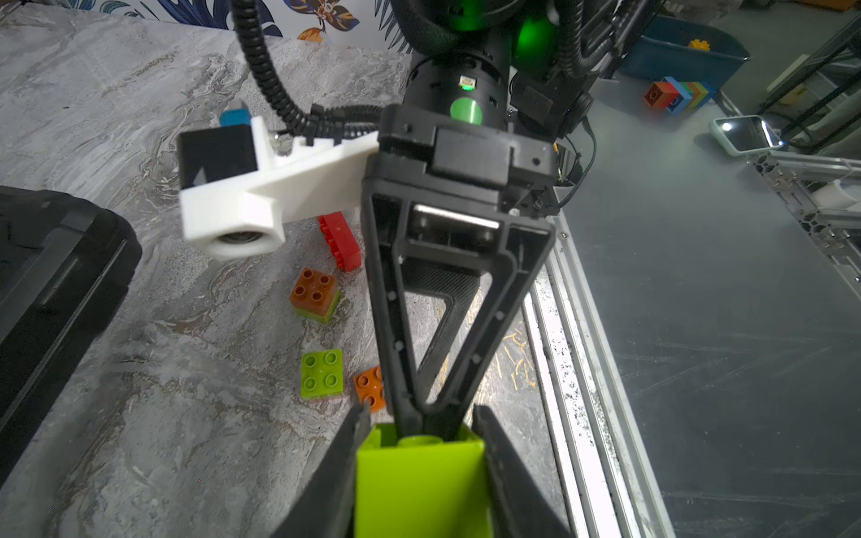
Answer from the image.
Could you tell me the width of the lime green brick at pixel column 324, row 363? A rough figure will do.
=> about 3 cm
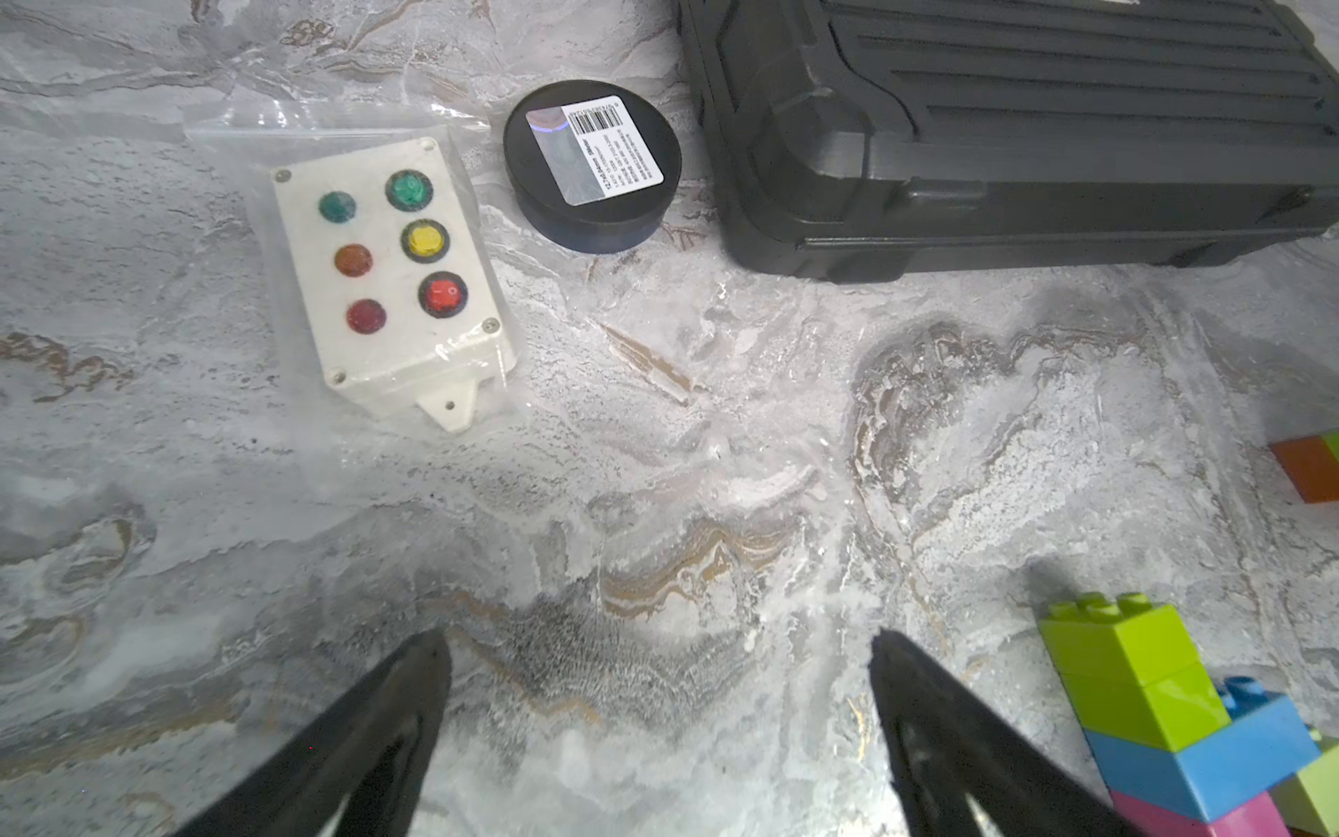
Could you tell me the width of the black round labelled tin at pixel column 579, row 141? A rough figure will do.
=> about 8 cm
